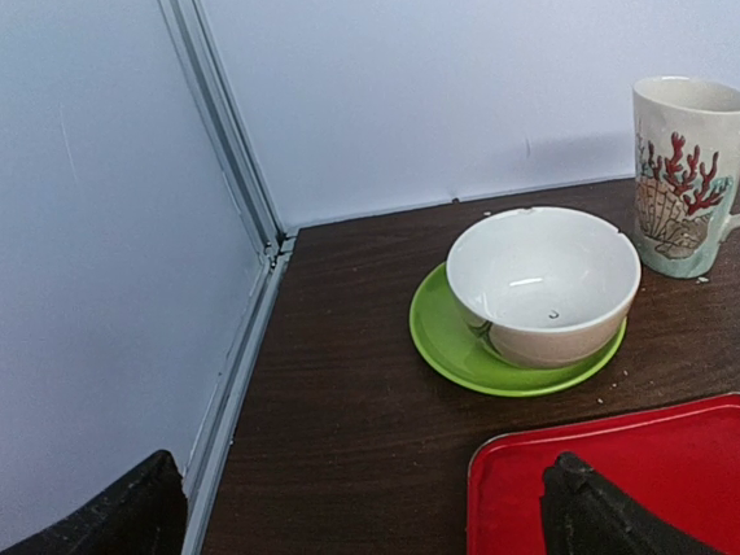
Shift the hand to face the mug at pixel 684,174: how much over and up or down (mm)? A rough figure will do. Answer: right: 215 millimetres, up: 41 millimetres
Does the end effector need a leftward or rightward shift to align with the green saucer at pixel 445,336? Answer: right
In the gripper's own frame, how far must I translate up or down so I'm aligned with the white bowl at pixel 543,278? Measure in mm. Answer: down: 45 millimetres
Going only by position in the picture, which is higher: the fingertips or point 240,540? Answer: the fingertips
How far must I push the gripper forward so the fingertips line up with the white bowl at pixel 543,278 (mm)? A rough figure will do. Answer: 194 millimetres
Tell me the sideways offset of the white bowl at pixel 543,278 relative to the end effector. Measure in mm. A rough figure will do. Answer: right: 127 millimetres
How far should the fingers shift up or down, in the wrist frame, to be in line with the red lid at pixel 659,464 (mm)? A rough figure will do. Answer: down: 89 millimetres
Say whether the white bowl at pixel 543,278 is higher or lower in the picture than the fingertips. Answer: higher
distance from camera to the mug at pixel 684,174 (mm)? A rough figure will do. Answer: 231 millimetres
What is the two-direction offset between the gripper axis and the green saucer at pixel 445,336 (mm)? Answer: right: 56 millimetres, down: 81 millimetres
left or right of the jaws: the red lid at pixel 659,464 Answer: right
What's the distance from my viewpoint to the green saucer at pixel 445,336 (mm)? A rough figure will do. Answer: 288 millimetres
